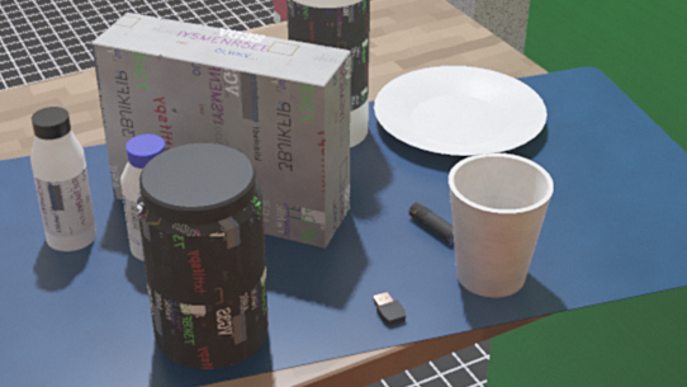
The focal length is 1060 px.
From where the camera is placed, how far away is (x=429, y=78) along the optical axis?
3.611 ft

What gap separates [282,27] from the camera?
1.226m

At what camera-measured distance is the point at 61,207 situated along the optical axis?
862 mm

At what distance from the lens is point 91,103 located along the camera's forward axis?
42.80 inches

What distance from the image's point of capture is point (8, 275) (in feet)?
2.829

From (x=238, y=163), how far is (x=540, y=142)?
39.4 centimetres

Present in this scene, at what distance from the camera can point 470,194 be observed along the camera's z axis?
854mm

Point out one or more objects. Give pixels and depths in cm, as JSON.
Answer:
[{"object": "box", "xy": [237, 109], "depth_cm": 84.4}, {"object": "bottle", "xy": [61, 182], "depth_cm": 84.8}, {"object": "plate", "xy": [460, 111], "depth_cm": 106.6}, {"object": "cup", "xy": [497, 234], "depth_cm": 79.8}]

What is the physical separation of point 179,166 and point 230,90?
126 millimetres

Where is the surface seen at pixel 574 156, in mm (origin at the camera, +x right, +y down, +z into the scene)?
(216, -35, 1008)

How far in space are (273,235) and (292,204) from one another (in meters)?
0.041

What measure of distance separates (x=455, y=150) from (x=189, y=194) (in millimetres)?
356

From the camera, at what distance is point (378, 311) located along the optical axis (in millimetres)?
825

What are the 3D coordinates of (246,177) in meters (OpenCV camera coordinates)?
(-0.066, -0.011, 0.719)

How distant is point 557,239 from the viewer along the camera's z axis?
907 mm

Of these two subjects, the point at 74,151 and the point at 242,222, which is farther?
the point at 74,151

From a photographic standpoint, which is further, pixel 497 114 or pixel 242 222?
pixel 497 114

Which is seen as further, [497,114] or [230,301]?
[497,114]
